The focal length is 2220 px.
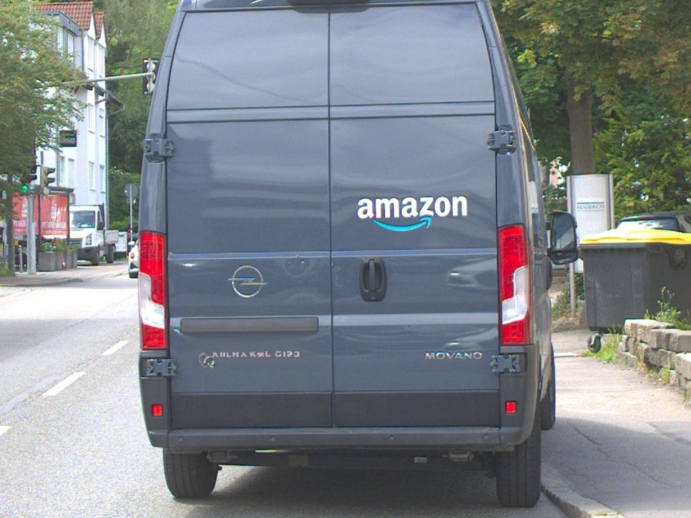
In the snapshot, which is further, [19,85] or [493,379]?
[19,85]

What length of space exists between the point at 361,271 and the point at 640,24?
57.2 ft

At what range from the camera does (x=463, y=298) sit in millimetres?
10871

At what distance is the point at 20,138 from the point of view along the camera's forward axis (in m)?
57.0

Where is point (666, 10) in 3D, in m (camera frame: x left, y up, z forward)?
(-4.01, 3.09, 27.82)

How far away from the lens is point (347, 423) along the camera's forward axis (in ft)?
35.9

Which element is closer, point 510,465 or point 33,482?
point 510,465

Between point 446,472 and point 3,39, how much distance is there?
44.6 metres

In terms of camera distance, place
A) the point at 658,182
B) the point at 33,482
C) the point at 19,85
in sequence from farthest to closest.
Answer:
the point at 19,85
the point at 658,182
the point at 33,482

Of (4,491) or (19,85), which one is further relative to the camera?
(19,85)

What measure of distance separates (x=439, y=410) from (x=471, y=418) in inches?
6.6

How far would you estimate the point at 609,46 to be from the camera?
2870cm

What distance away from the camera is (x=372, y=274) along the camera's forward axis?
10905mm

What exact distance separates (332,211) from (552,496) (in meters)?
1.91

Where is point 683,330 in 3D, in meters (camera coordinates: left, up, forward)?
(-2.98, -0.63, 19.64)

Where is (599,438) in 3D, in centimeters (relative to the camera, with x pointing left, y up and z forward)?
(-179, -126, 1567)

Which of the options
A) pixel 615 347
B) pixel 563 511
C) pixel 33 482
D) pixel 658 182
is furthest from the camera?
pixel 658 182

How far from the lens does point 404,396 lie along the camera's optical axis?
10881 mm

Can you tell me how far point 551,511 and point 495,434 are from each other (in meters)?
0.87

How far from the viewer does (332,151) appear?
431 inches

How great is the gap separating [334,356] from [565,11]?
1926 cm

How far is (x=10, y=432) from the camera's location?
640 inches

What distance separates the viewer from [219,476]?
11.7 metres
